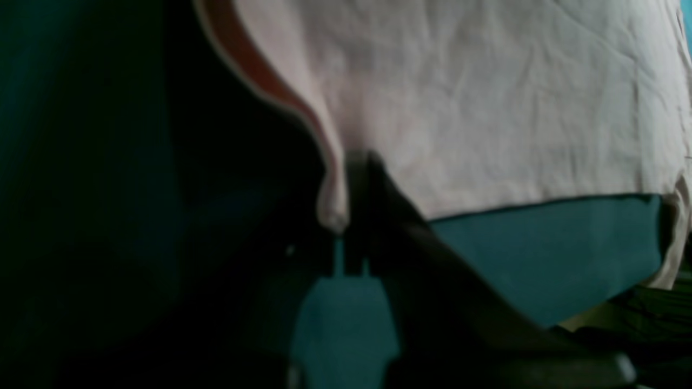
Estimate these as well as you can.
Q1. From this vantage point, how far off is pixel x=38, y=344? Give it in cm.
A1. Approx. 7.7cm.

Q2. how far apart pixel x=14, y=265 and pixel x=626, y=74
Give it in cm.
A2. Approx. 38.4cm.

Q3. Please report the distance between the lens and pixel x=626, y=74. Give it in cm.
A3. Approx. 24.5cm.

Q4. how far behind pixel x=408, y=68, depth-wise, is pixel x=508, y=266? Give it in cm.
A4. Approx. 4.5cm.

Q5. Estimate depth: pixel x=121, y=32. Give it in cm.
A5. Approx. 8.3cm.

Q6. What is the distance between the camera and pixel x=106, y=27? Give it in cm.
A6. Approx. 8.1cm.

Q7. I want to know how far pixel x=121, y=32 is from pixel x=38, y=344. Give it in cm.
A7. Approx. 9.0cm.

